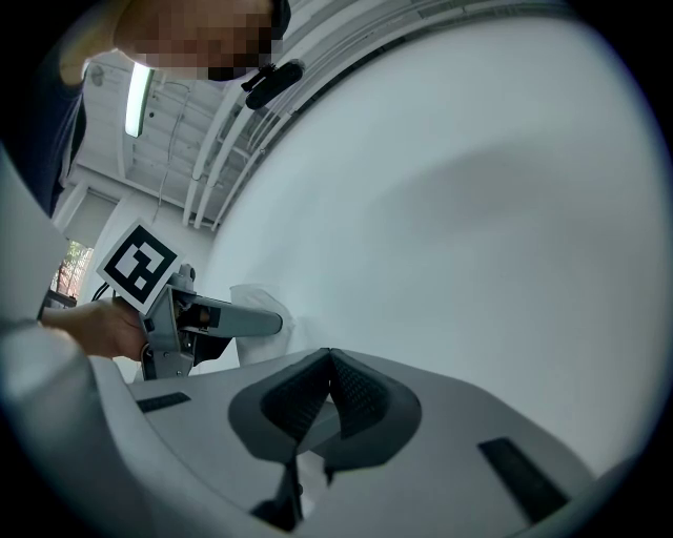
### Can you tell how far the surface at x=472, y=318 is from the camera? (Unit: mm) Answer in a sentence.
It's 105 mm away.

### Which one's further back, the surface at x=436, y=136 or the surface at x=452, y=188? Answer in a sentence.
That would be the surface at x=436, y=136.

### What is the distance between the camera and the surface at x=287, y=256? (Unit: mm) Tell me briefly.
317 mm, roughly.

